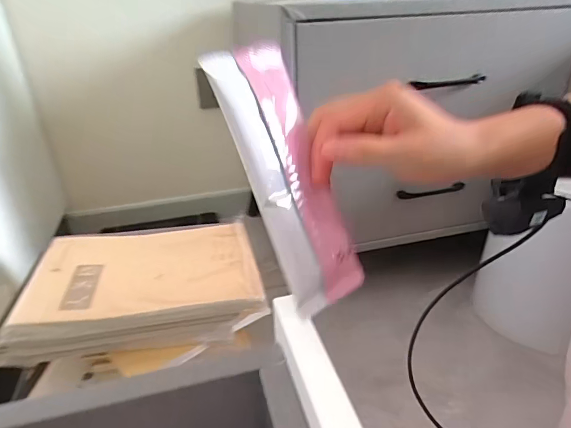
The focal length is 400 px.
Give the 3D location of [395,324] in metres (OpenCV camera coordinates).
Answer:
(0.184, 0.184, 0.662)

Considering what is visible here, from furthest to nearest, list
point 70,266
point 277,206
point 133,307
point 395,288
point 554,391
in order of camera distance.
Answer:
point 395,288
point 554,391
point 70,266
point 133,307
point 277,206

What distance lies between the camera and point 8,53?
0.674 metres

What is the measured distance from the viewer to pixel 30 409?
225 millimetres

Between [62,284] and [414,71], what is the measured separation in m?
0.526

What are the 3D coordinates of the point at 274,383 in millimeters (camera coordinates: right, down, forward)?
(-7, 103, 241)

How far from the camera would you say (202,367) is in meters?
0.248

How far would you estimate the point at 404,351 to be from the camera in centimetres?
61.1

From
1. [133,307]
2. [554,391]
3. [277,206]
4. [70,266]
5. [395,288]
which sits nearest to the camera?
[277,206]

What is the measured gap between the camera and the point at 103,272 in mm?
477

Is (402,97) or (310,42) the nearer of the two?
(402,97)

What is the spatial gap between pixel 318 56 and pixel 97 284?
0.390m

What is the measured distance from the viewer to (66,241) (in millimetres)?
514

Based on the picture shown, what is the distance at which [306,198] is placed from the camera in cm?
25.2

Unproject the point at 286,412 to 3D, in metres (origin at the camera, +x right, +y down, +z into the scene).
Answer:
(0.000, 0.113, 0.225)

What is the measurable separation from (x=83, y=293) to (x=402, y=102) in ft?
1.245

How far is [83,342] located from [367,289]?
48.6 cm

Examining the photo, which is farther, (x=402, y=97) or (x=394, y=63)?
(x=394, y=63)

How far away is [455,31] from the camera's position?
514 millimetres

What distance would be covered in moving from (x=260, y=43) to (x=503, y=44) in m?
0.324

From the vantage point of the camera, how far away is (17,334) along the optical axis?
382mm

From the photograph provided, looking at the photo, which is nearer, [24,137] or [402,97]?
[402,97]

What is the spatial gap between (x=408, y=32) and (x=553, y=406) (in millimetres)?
512
